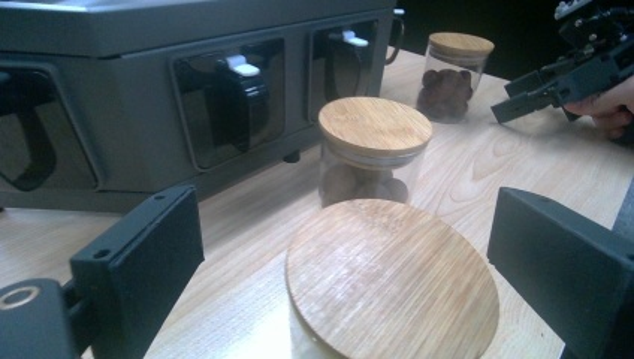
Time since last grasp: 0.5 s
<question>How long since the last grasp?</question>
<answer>0.5 s</answer>
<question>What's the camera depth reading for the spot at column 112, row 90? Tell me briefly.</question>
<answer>The depth is 5.9 in.</answer>
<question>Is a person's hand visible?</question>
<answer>Yes, at the right edge.</answer>
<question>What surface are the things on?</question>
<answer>A light wood-grain tabletop.</answer>
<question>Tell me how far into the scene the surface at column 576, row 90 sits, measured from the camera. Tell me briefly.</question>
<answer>11.0 in.</answer>
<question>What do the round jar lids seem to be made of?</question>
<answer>They seem to be made of wood or bamboo.</answer>
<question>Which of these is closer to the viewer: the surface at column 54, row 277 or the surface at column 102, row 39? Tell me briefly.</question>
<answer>The surface at column 102, row 39 is in front.</answer>
